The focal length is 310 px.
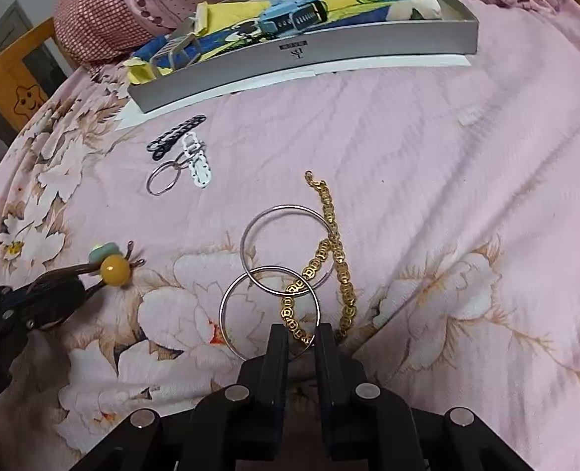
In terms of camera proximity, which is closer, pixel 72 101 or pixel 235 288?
pixel 235 288

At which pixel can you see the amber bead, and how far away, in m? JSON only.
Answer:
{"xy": [114, 268], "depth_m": 0.150}

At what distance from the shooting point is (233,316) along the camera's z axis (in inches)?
5.25

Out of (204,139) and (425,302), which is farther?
(204,139)

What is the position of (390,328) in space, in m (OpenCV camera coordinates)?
(0.037, 0.034, 0.104)

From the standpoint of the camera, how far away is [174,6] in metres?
0.383

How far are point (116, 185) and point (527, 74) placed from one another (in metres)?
0.341

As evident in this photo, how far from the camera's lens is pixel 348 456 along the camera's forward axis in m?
0.062

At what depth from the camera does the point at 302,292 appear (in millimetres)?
131

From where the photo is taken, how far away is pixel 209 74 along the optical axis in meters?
0.253

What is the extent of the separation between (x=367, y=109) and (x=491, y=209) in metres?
0.106

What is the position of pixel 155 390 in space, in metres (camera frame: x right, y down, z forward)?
(-0.063, 0.070, 0.119)

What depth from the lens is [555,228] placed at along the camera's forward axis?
0.098 meters

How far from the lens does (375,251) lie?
0.428 feet

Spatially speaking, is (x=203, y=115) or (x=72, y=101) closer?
(x=203, y=115)

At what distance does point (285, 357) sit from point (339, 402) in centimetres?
2.7

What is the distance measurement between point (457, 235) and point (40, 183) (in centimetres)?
41.5

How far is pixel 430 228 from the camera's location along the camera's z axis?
126mm

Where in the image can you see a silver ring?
(221, 312)

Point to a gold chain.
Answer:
(345, 277)
